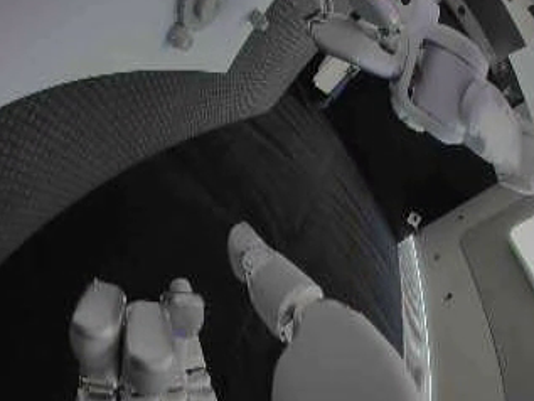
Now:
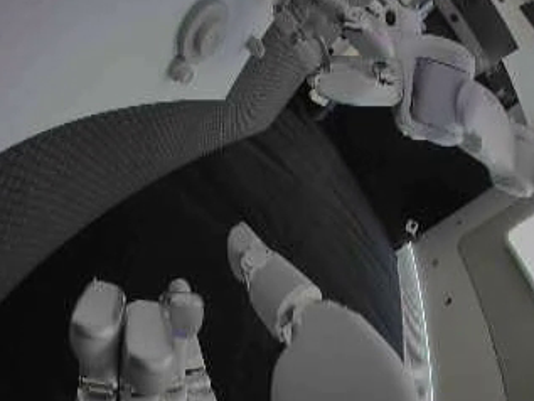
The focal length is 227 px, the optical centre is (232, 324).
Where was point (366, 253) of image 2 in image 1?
[367, 243]
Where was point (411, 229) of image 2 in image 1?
[413, 222]
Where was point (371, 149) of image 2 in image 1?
[375, 139]
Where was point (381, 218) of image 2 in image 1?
[383, 209]
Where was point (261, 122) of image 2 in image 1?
[263, 103]
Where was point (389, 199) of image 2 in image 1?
[392, 191]
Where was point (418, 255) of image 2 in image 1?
[420, 249]
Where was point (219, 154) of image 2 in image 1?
[221, 137]
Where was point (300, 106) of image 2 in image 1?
[302, 92]
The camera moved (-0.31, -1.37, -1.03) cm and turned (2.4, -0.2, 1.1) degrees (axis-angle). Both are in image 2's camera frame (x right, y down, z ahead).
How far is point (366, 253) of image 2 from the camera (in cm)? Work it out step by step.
Same point in image 1: (367, 243)
Lens distortion: too large to triangulate
Depth ≈ 172.4 cm
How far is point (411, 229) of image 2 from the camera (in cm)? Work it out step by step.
Same point in image 1: (413, 222)
Lens distortion: too large to triangulate
Depth ≈ 229.2 cm
